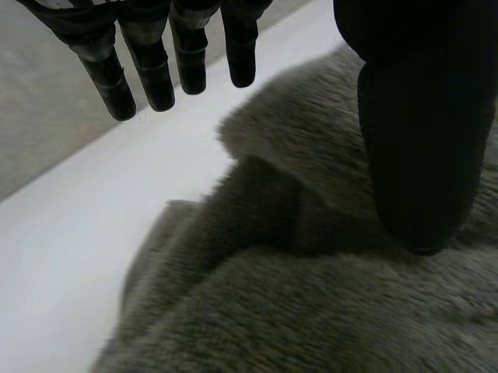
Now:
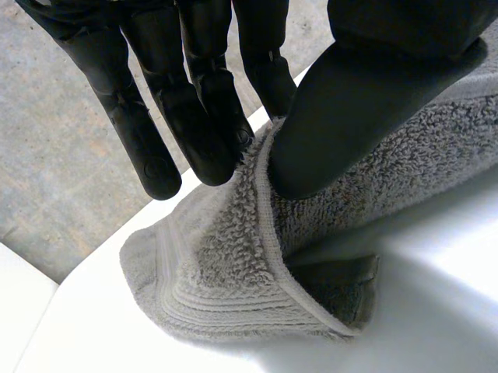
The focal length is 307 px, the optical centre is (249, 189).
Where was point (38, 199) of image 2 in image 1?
out of view
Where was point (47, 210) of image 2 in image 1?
out of view
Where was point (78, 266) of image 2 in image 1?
out of view
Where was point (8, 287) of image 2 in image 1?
out of view
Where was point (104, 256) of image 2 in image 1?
out of view
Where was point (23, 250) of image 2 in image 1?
out of view
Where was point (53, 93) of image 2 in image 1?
out of view
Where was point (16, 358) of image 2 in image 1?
out of view
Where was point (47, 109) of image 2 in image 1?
out of view
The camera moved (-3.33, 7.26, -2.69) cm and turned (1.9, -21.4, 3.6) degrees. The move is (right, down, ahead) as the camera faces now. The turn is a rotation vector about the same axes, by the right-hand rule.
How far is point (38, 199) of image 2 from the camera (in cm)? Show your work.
Same point in image 1: out of view, so can't triangulate
Depth by eye ≈ 59.8 cm
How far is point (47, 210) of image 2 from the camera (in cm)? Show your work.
Same point in image 1: out of view, so can't triangulate
Depth by eye ≈ 60.7 cm
